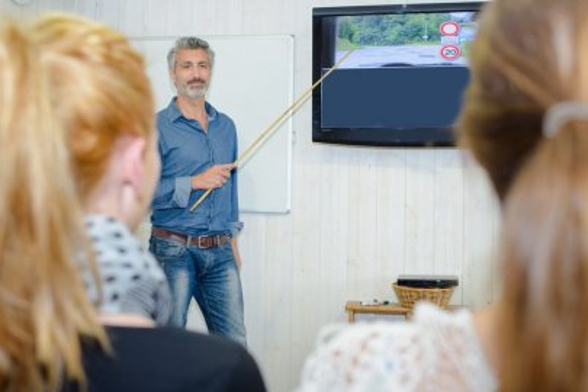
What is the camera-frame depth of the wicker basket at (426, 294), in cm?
379.1
